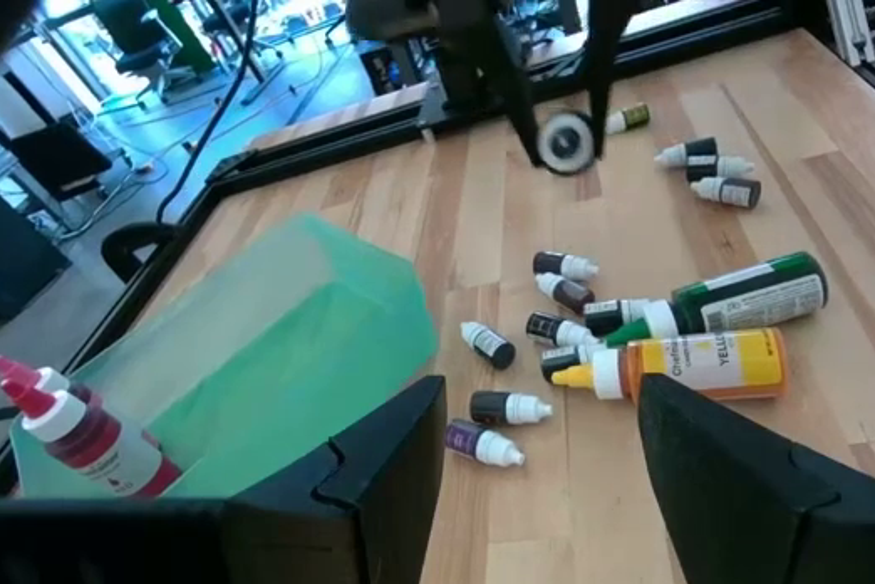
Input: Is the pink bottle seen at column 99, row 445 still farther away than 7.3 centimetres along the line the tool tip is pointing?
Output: Yes.
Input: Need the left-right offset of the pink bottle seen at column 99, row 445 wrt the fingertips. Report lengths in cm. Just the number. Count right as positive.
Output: -25.0
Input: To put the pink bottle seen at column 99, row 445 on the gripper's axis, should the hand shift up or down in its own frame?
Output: down
